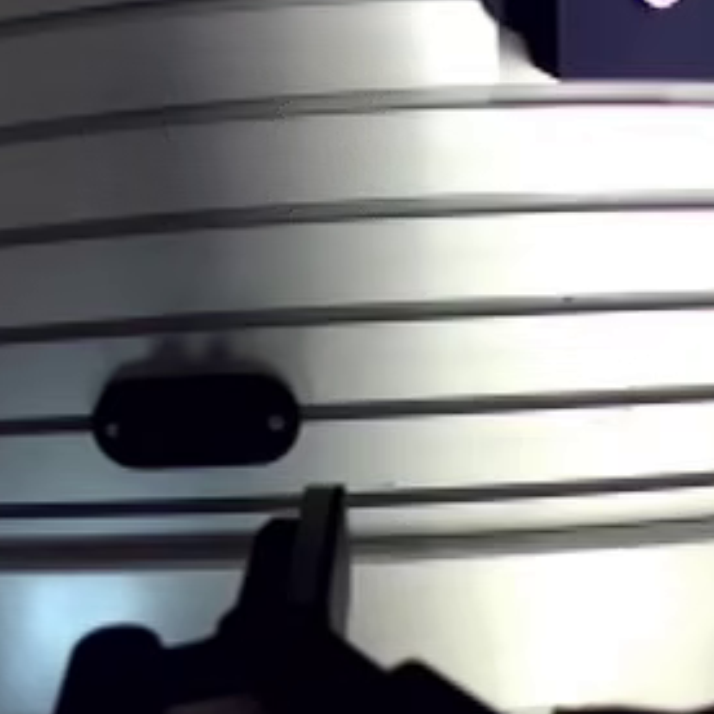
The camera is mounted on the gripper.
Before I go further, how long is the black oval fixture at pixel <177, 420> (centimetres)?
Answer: ~10.3 cm
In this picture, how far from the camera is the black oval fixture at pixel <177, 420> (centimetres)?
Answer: ~47.4 cm
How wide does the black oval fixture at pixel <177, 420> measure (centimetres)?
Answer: ~4.4 cm
